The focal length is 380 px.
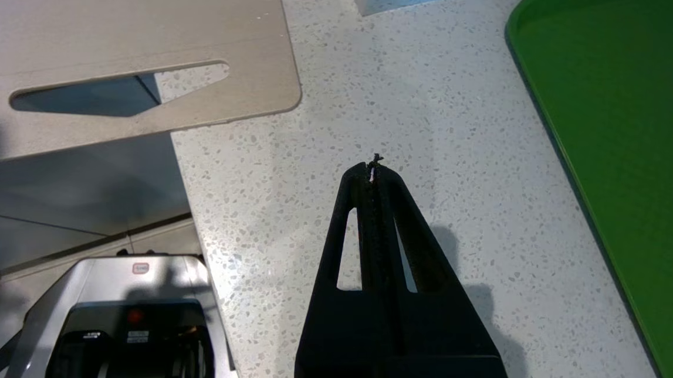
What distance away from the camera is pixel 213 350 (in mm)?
757

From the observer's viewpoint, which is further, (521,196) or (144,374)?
(144,374)

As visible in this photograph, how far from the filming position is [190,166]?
0.885ft

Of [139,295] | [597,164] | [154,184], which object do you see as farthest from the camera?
[139,295]

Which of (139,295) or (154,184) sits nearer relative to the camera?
(154,184)

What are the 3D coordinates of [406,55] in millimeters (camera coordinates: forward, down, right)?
(310, -109, 56)

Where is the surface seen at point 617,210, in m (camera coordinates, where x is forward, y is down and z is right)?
(0.304, 0.017, 0.226)

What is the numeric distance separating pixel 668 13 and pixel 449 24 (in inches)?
8.76

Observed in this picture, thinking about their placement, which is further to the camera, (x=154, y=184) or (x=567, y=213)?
(x=154, y=184)

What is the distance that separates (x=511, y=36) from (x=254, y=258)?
0.275m

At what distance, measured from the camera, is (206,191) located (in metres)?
0.268

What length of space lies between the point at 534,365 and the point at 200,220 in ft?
0.838

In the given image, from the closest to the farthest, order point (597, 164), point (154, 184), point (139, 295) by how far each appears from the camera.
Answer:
point (597, 164) → point (154, 184) → point (139, 295)

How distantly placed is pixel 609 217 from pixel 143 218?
87.0cm

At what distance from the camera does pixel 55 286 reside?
740 mm

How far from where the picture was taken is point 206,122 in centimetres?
27.5

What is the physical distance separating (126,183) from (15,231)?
251 millimetres

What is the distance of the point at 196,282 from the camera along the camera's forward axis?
78.2 cm

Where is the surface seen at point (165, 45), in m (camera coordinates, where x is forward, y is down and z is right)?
(0.284, -0.108, -0.129)

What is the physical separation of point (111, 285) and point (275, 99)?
678 mm

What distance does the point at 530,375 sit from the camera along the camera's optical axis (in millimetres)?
265

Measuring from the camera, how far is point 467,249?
28.0cm

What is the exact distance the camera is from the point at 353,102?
0.969 ft
